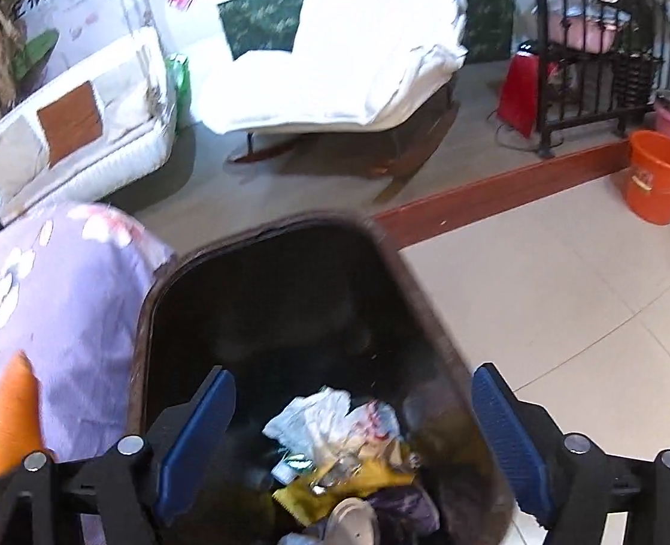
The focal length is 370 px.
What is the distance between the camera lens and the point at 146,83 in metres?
1.259

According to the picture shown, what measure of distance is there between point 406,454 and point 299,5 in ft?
7.104

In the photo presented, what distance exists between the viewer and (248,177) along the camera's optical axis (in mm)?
1454

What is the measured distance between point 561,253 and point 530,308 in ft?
0.841

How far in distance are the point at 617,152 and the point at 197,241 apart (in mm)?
1704

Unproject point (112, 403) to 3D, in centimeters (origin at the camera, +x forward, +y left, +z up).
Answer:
(22.5, 16.7, -9.6)

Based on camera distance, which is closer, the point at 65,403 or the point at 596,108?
the point at 65,403

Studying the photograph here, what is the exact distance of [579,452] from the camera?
0.212ft

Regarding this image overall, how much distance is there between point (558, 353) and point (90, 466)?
0.957 metres

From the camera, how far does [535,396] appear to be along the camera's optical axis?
2.380ft

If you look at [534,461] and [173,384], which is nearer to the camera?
[534,461]

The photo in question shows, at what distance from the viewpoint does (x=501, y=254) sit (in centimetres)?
105.1

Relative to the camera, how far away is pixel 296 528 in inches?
14.24

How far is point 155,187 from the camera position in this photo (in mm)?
1654

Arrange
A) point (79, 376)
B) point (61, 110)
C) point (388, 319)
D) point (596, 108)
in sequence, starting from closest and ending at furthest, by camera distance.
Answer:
point (79, 376)
point (388, 319)
point (596, 108)
point (61, 110)

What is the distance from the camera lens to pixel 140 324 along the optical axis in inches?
10.46

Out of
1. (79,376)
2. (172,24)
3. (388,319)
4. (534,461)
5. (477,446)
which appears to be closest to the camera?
(534,461)

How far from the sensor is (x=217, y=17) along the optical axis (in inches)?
76.50

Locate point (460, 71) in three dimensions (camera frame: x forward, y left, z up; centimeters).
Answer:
(198.8, -78.0, 128.0)

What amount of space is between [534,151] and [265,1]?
1644mm

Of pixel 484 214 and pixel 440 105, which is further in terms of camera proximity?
pixel 440 105

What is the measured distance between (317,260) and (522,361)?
0.693m

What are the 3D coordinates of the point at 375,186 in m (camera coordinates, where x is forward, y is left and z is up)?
(1.187, -0.130, 0.284)
